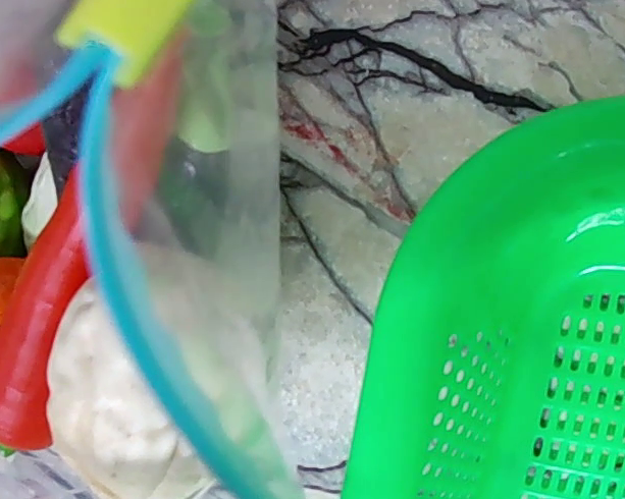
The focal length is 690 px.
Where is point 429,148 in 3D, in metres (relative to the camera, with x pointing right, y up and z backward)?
(0.046, 0.039, -0.264)

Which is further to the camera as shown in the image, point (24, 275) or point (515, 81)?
point (515, 81)

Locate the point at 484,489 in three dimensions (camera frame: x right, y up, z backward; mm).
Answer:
(65, -91, -241)

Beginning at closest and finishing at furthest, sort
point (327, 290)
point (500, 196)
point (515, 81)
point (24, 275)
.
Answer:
point (500, 196) → point (24, 275) → point (515, 81) → point (327, 290)

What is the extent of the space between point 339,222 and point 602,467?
0.472 ft

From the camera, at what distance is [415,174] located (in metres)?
0.265

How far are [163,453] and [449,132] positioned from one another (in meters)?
0.159

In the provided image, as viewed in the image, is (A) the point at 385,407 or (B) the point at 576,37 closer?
(A) the point at 385,407

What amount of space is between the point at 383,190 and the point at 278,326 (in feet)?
0.228

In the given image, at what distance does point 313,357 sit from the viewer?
0.905ft

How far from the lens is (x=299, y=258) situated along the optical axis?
27.9 centimetres

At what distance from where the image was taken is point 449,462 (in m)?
0.199

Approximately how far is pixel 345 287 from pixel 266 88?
3.55 inches

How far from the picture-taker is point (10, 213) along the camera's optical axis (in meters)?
0.281

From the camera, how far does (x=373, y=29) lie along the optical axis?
273 mm

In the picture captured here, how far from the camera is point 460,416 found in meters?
0.198

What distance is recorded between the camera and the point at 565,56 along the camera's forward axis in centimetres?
24.7
